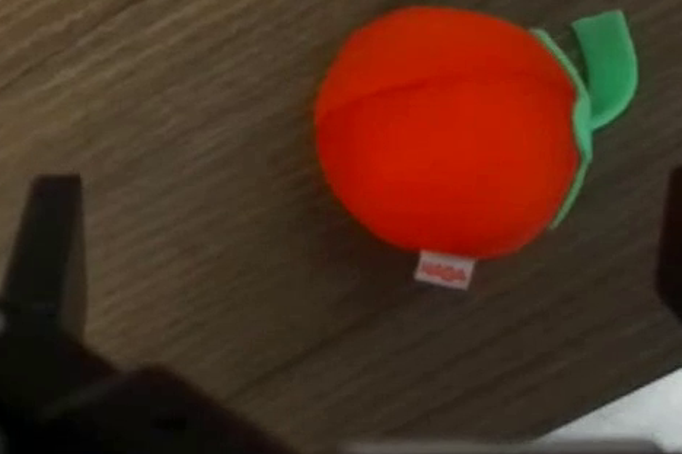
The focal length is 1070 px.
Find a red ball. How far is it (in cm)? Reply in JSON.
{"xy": [449, 128], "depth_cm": 21.0}
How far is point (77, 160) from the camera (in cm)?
25.8
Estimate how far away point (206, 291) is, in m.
0.266
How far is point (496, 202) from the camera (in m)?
0.211
